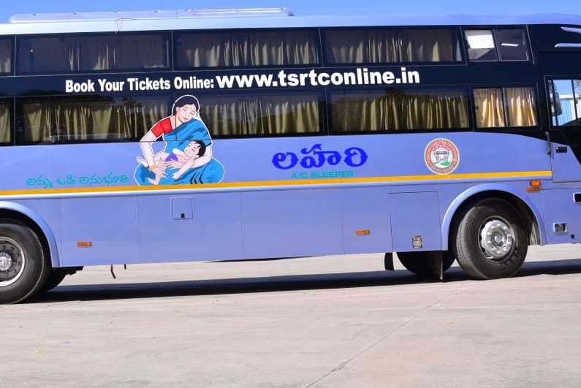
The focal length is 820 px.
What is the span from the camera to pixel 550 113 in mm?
12992

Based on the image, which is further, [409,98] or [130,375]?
[409,98]

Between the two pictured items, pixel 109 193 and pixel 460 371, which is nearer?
pixel 460 371

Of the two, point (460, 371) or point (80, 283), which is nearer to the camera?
point (460, 371)

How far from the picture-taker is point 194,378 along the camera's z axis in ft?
19.7

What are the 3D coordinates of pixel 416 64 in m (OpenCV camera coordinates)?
(1.89, -1.96, 12.56)

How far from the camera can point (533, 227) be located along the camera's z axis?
42.1ft

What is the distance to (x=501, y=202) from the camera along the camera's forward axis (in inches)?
507

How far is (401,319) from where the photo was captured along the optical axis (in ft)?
28.2

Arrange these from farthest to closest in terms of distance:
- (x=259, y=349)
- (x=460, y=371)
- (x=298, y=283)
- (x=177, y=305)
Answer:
1. (x=298, y=283)
2. (x=177, y=305)
3. (x=259, y=349)
4. (x=460, y=371)

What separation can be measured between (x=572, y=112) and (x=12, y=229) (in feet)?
28.3

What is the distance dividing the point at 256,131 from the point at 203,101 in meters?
0.90

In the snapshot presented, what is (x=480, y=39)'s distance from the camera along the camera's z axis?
42.4 ft

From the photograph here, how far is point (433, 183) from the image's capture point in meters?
12.5

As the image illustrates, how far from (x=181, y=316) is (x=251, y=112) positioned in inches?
143

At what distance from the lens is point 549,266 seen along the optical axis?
15.4 m

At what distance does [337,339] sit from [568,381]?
235 cm

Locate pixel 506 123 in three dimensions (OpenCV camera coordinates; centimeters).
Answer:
(325, -109, 1278)

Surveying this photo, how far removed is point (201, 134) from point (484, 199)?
4.38m

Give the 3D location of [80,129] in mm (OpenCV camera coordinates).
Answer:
(-3041, -924, 11645)

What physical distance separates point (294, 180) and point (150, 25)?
10.3ft

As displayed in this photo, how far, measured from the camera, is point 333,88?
12.3 meters

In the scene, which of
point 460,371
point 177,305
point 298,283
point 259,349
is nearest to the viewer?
point 460,371
